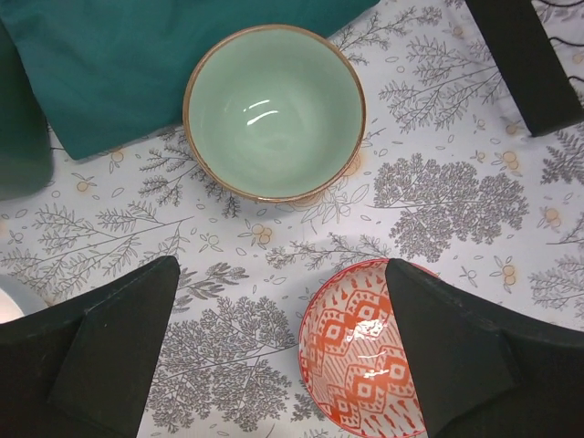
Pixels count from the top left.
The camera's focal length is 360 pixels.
The estimated depth of the red-patterned bowl at column 353, row 364 from the camera is 10.8 inches.
Relative to the camera, the teal cloth at column 110, row 64 sits at a depth of 10.2 inches.
The pale green bowl at column 275, row 105 is roughly 4.7 inches across.
